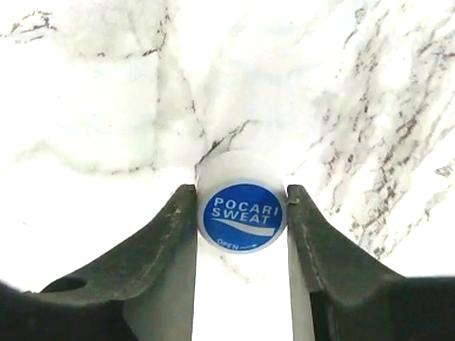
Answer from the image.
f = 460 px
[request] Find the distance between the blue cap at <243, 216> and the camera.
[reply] 0.137 meters
